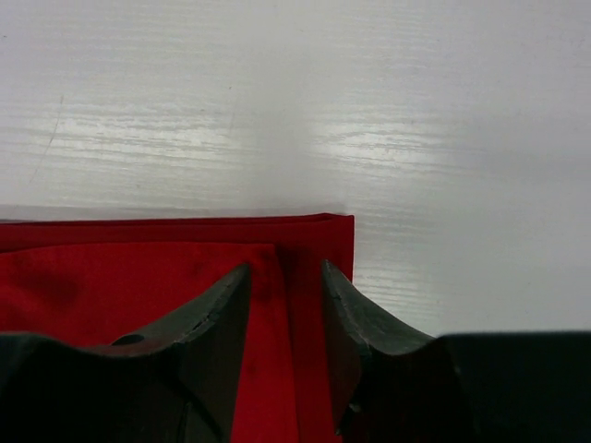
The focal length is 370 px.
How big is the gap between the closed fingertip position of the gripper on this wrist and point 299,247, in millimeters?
32

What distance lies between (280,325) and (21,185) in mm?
142

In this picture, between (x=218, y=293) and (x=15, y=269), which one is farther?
(x=15, y=269)

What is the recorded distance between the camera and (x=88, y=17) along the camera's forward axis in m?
0.160

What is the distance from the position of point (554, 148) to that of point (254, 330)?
17.1 cm

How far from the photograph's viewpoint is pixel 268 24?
6.45 inches

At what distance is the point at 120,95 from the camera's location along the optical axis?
0.167 meters

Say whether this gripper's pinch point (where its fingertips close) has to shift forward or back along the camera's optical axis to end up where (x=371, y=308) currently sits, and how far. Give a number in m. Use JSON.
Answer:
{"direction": "back", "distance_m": 0.053}

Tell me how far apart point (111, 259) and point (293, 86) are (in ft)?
0.392

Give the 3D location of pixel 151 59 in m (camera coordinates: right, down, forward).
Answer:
(-0.066, -0.075, 0.165)

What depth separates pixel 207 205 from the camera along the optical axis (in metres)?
0.178

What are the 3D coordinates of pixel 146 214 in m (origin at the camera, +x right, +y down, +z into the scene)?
(-0.074, -0.005, 0.178)

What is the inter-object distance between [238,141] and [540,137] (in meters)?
0.148

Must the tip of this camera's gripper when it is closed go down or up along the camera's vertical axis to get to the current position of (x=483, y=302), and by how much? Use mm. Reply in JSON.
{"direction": "down", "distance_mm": 23}

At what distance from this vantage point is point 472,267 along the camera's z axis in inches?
7.47

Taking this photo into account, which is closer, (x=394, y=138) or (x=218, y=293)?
(x=218, y=293)

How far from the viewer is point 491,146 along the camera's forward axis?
178 mm

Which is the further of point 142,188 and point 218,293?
point 142,188

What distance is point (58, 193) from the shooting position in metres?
0.174

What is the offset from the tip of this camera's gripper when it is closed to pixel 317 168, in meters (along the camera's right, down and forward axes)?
(0.015, -0.046, 0.028)

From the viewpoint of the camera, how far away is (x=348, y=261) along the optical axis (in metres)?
0.184

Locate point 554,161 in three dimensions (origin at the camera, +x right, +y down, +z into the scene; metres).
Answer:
(0.129, -0.032, 0.181)

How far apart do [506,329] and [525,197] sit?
7.2cm

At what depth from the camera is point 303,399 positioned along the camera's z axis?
19.3 cm

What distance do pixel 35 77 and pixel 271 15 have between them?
0.111m
